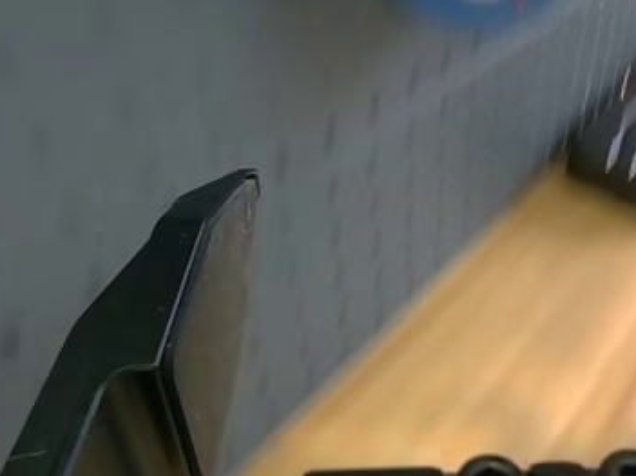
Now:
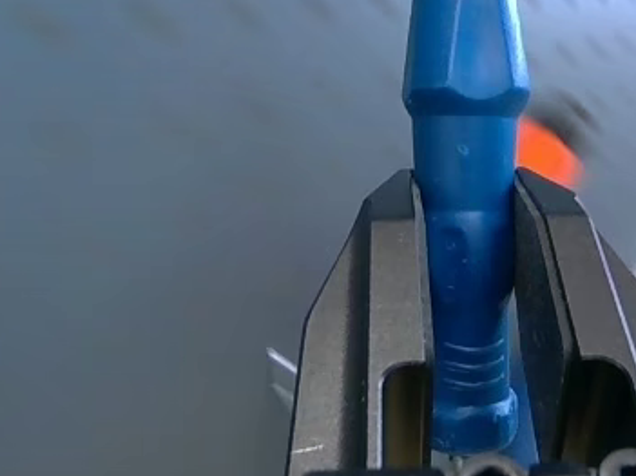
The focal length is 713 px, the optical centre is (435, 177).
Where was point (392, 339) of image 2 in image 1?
moved
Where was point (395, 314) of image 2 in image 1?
moved
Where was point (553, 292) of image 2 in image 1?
on the gripper
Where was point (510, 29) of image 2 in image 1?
out of view
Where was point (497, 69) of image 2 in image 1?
out of view
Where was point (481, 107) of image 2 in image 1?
out of view
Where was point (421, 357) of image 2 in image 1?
on the gripper
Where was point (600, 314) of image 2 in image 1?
on the gripper
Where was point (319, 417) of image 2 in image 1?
on the gripper
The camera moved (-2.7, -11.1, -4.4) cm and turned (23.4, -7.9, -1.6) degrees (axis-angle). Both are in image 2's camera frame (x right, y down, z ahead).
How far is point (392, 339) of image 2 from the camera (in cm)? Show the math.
Match in image 1: it moved, so can't triangulate
Depth by eye ≈ 8.7 cm
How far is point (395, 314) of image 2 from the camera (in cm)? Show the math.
Match in image 1: it moved, so can't triangulate
Depth by eye ≈ 9.1 cm
